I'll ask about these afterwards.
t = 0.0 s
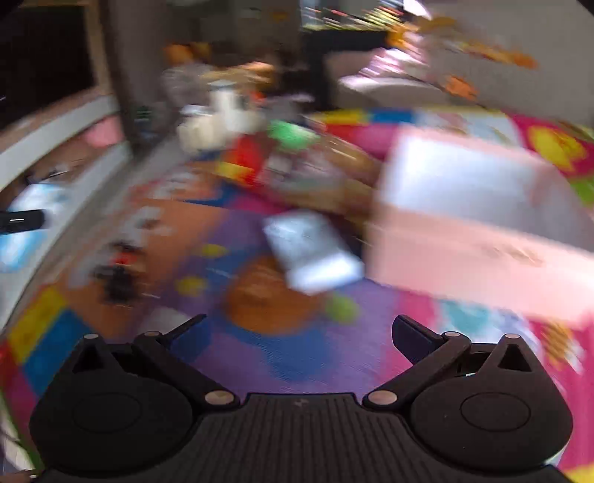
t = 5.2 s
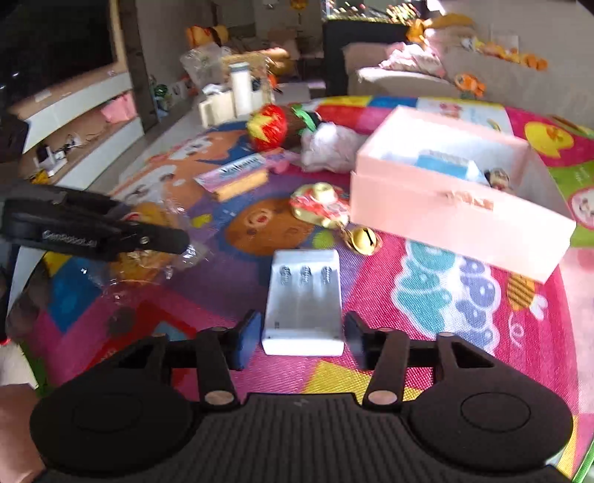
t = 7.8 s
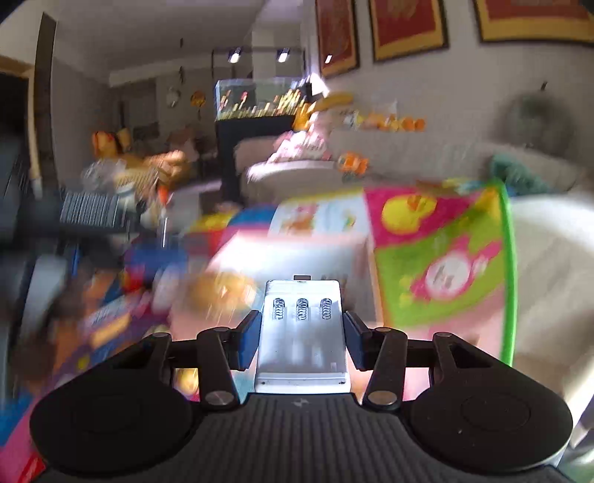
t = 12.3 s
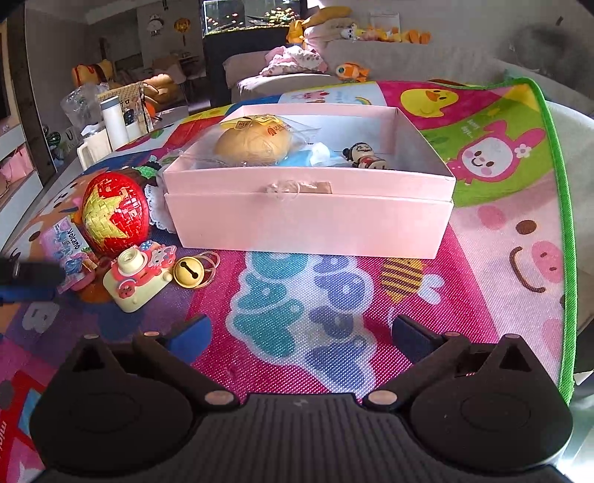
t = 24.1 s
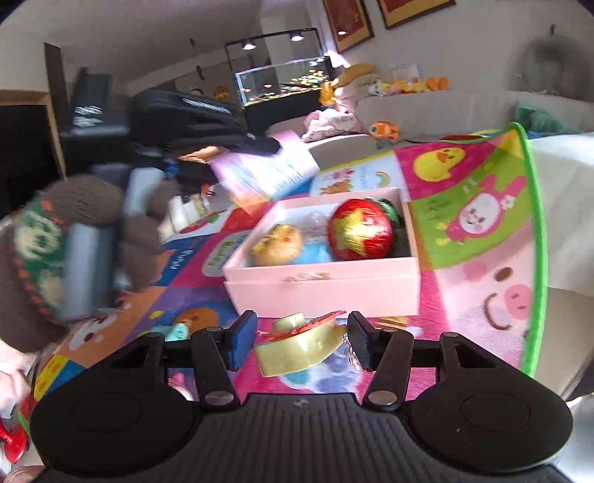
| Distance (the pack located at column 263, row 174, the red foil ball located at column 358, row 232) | 4.6 in. |
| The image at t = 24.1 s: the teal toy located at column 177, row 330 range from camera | 12.1 in. |
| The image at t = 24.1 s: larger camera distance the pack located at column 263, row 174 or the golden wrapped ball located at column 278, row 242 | The golden wrapped ball. |
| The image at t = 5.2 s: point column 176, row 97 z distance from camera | 114.9 in. |
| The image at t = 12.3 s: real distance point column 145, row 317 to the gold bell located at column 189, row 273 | 1.7 in. |
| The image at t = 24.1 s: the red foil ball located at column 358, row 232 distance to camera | 11.0 in. |
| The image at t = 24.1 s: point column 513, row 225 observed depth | 9.8 in. |
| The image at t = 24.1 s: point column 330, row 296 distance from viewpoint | 10.1 in. |
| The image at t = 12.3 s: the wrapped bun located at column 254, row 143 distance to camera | 7.3 in. |
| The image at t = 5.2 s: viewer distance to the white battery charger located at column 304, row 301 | 6.4 in. |
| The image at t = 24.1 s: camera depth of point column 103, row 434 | 1.4 in. |
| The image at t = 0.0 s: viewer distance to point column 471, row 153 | 10.3 in. |
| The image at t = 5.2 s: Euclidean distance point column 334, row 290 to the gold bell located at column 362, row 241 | 2.3 in. |
